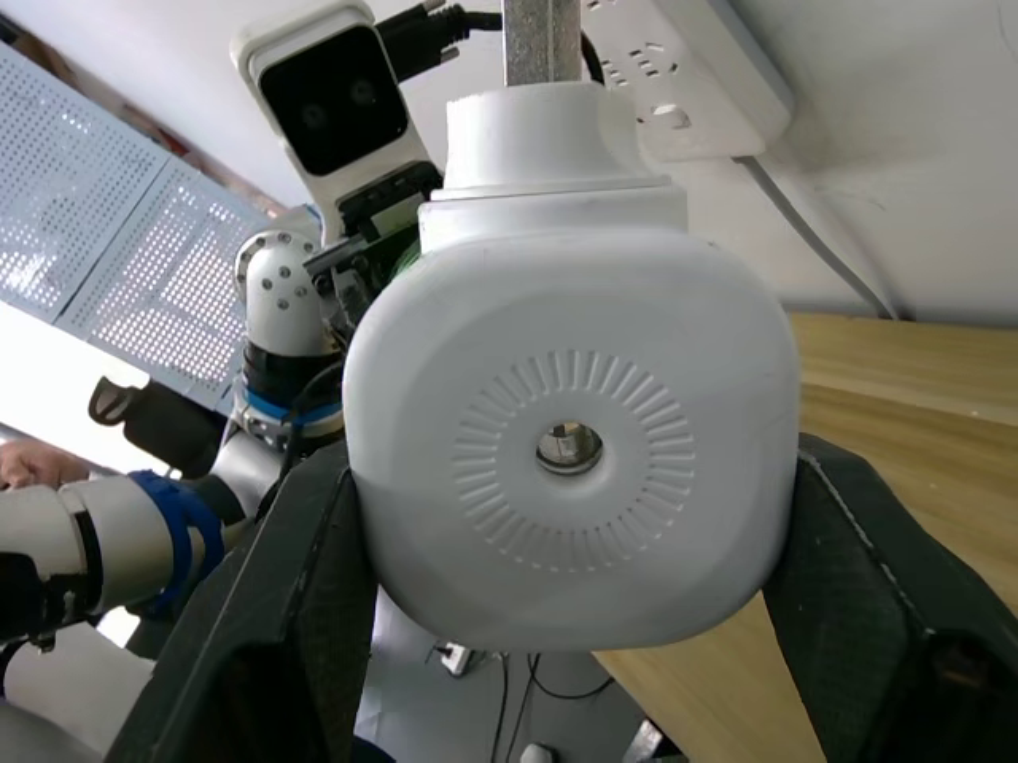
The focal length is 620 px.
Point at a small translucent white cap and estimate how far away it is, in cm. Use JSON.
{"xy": [557, 135], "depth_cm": 7.5}
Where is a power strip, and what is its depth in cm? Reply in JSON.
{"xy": [708, 94], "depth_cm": 29.3}
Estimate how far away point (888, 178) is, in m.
0.317
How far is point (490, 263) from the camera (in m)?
0.071
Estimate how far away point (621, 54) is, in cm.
29.8
